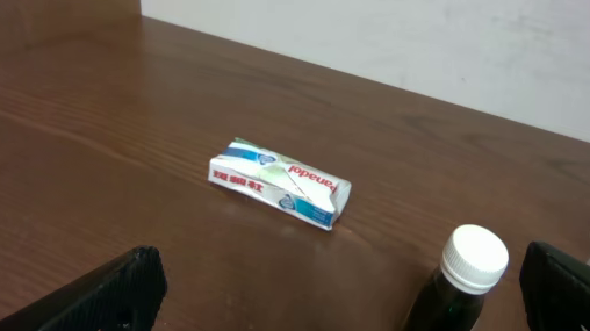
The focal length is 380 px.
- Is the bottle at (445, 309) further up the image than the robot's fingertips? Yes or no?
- No.
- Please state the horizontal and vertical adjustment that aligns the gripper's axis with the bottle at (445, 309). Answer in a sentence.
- The alignment correction needed for the bottle at (445, 309) in the end effector's frame is 5.8cm right and 9.6cm down.
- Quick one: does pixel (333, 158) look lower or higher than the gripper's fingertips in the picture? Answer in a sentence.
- In the picture, pixel (333, 158) appears higher than the gripper's fingertips.
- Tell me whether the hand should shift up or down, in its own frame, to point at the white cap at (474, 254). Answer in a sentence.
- To aim directly at the white cap at (474, 254), the end effector must shift, in its own frame, down.
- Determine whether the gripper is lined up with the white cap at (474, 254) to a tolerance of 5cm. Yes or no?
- No.
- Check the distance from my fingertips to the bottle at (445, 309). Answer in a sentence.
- The distance separating the bottle at (445, 309) from the fingertips is 12.8cm.
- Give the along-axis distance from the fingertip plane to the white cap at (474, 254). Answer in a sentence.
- To be level with the white cap at (474, 254), the gripper must still advance 6.7cm.
